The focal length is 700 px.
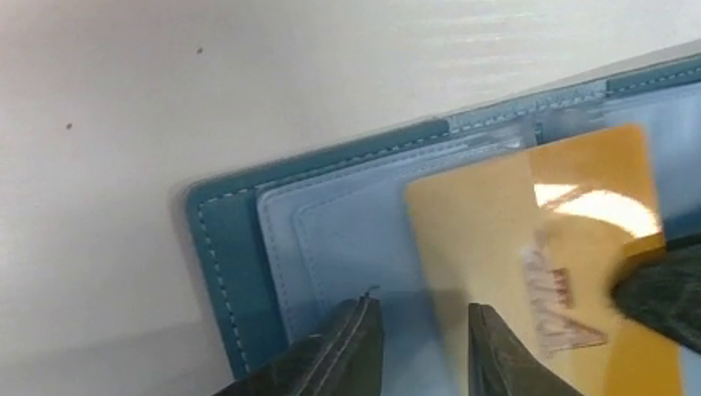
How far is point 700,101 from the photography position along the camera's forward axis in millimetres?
167

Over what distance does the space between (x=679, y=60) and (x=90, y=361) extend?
0.506ft

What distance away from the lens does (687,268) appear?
0.141 metres

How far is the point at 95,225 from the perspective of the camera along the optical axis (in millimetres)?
132

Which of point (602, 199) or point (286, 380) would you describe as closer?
point (286, 380)

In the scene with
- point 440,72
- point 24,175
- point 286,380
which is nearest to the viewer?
point 286,380

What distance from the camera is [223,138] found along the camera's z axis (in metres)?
0.137

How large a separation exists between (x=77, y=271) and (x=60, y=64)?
3.7 centimetres

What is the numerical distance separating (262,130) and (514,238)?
2.33 inches

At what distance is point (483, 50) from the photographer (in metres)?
0.153

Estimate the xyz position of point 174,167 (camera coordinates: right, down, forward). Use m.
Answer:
(-0.032, -0.005, 0.135)

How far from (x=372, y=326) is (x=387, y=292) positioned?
1.6 centimetres

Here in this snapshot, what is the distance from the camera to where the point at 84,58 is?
126mm

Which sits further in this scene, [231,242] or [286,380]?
[231,242]

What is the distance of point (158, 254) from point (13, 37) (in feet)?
0.143

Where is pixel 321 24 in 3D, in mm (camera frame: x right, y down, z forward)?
(-5, -33, 139)

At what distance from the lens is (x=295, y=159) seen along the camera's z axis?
142 millimetres

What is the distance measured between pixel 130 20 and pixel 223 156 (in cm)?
2.9

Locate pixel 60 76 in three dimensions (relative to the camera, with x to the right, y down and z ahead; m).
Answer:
(-0.048, -0.020, 0.125)

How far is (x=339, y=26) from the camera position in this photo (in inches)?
5.51

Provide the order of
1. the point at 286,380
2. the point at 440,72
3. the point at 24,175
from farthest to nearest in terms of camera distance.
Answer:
the point at 440,72
the point at 24,175
the point at 286,380

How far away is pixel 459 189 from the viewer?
0.494 ft
